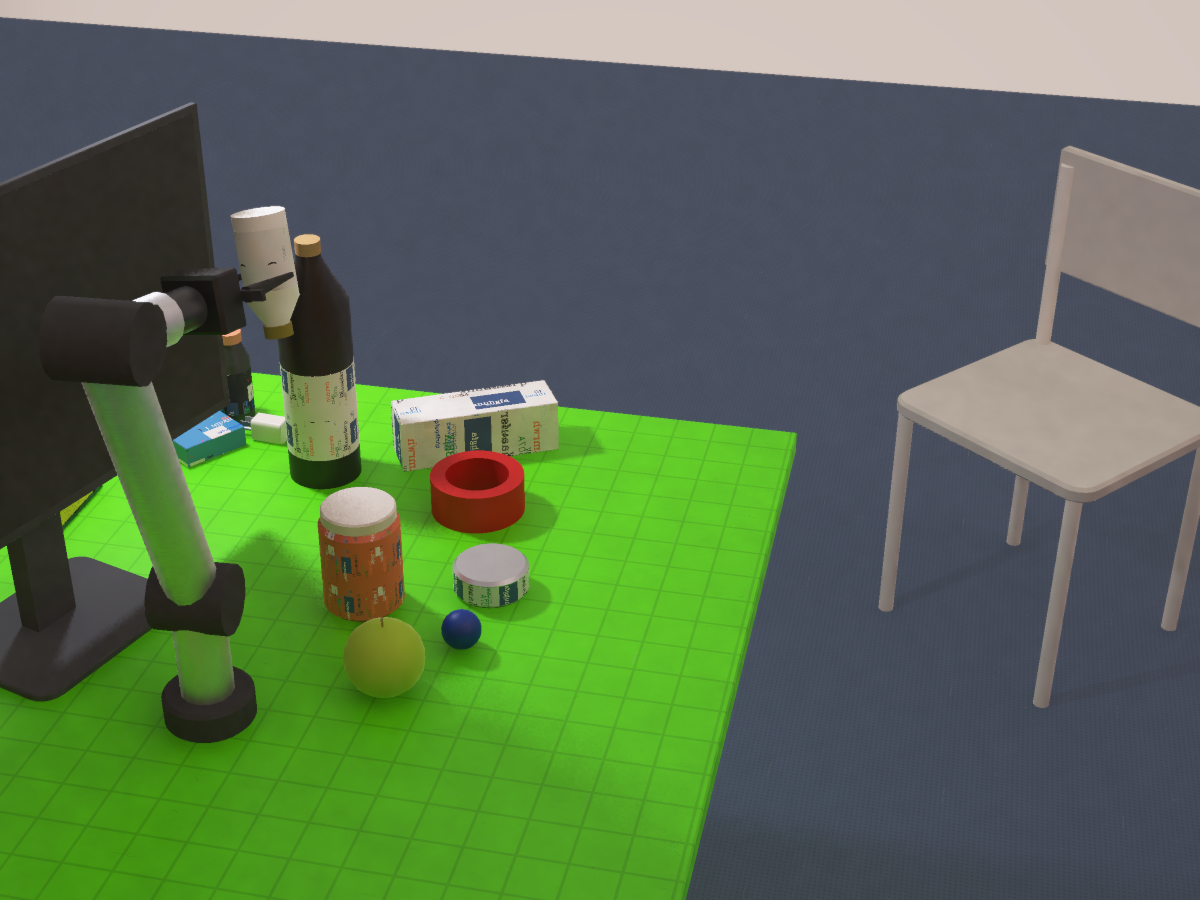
Operator: what's the real distance the box at (209,439) to the bottle at (238,378)
Answer in m. Digits only.
Robot: 0.10
Operator: At what distance from the camera does the box at (209,439) appear, in m? Digits only.
Robot: 2.20
Operator: delta depth pixel (943,202) vs pixel (341,480), in m? Digits only.
Robot: 3.10
Operator: In this image, which is closer: the bottle at (238,378) or the can at (491,575)?
Robot: can
Operator: 1 m: is pixel (362,607) farther than that from the camera? Write 1 for yes and 0 for no.
Robot: 1
Operator: Please report the distance between the lens and pixel (397,382). Answer in m. Digits only.
Robot: 4.23
Operator: Find the distance between pixel (925,533) and pixel (397,382). Answer in m. Digits only.
Robot: 1.34
Operator: camera to pixel (359,454) longer than camera to pixel (93,254)? Write 1 for yes and 0 for no.
Robot: 1
